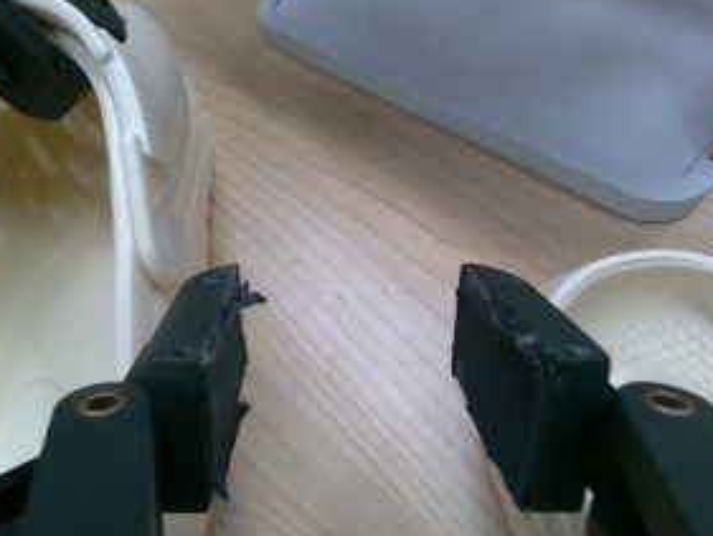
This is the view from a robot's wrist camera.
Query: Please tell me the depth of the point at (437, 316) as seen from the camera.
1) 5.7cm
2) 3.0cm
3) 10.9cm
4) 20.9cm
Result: 4
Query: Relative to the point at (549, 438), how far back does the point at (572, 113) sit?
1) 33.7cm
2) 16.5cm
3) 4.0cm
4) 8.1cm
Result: 2
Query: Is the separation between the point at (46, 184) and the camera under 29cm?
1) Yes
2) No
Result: 1
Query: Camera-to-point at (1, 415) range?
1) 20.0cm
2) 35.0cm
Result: 1
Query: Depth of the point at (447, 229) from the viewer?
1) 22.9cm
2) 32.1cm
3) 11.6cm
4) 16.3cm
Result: 1
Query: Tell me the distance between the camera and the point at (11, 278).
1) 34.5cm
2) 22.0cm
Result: 2
